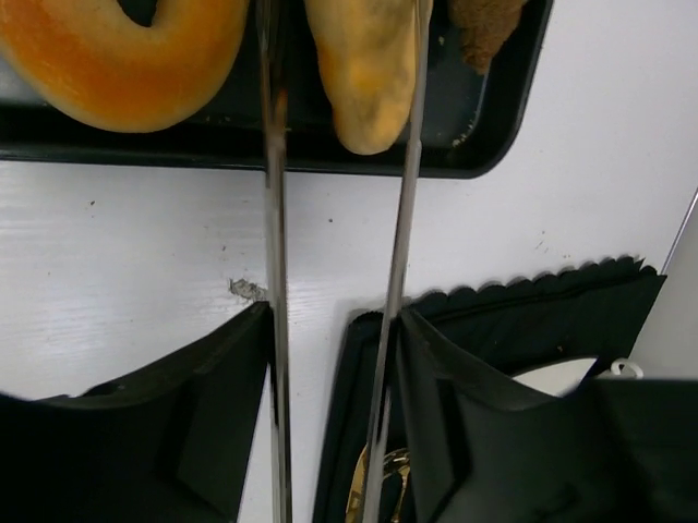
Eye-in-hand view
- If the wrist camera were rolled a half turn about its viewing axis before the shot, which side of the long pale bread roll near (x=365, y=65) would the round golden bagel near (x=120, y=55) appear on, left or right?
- right
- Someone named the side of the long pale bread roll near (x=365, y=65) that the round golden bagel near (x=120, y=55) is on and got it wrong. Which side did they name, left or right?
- right
